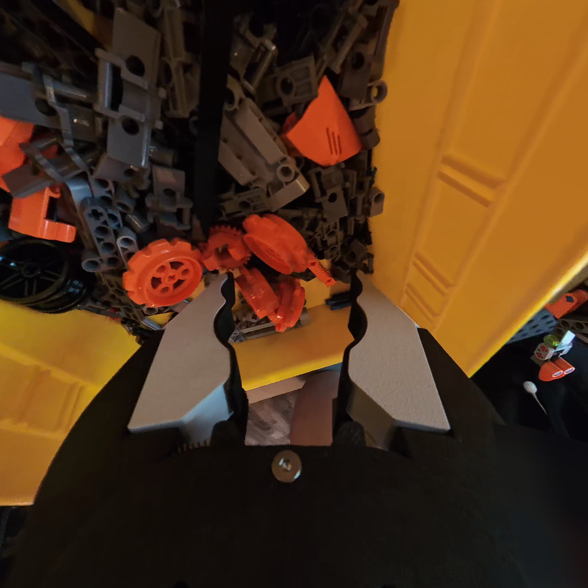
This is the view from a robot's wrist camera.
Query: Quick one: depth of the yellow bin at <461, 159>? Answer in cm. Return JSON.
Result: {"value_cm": 8.3}
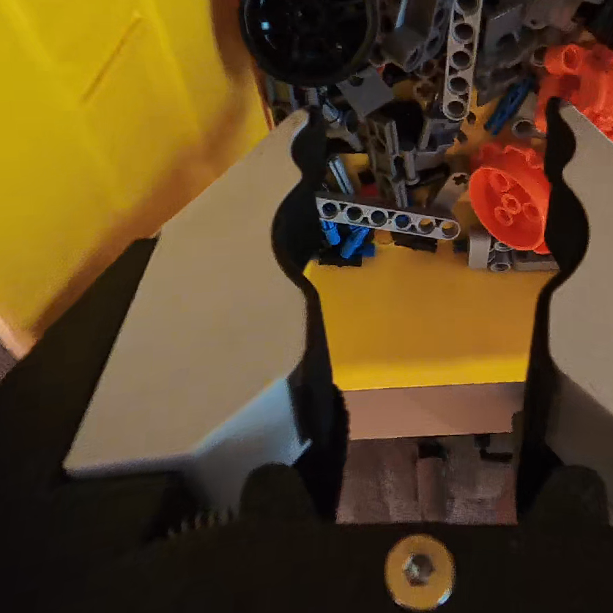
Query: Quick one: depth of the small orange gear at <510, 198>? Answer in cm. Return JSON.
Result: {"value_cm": 17.4}
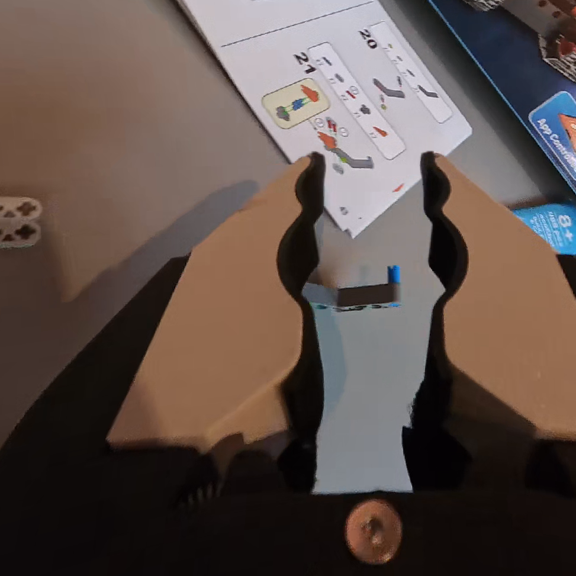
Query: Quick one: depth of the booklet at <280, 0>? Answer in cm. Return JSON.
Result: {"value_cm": 22.2}
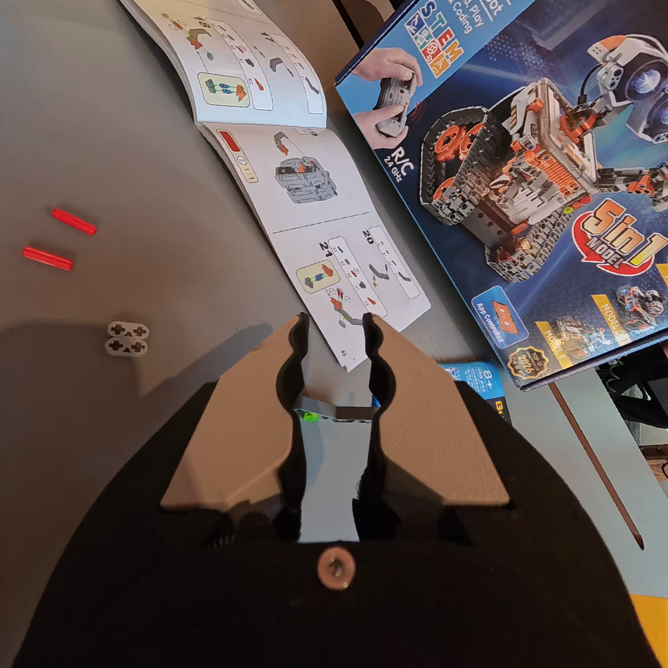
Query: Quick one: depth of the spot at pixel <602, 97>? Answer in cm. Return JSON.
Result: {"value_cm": 22.2}
